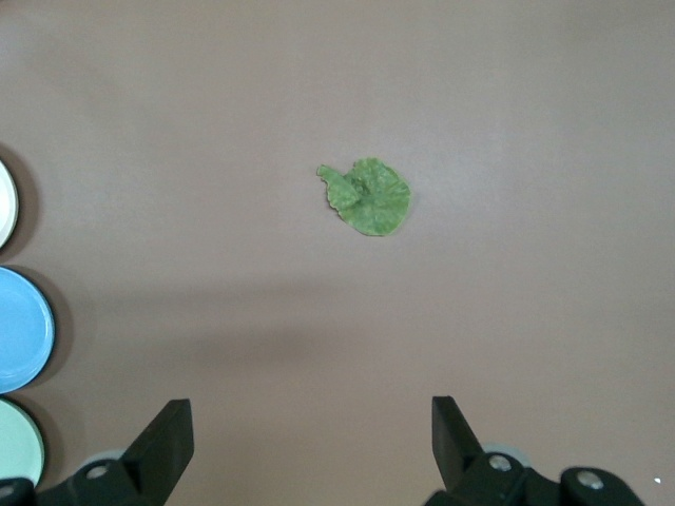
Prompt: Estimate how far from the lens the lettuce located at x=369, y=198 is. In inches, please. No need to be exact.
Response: 24 in

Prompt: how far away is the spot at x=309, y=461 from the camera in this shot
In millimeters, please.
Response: 637 mm

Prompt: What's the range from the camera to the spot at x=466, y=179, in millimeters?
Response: 598 mm

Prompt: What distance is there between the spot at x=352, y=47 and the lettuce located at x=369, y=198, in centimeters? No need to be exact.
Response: 22 cm

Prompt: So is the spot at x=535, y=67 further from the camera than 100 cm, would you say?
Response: No

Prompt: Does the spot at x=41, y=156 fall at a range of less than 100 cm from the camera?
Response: Yes

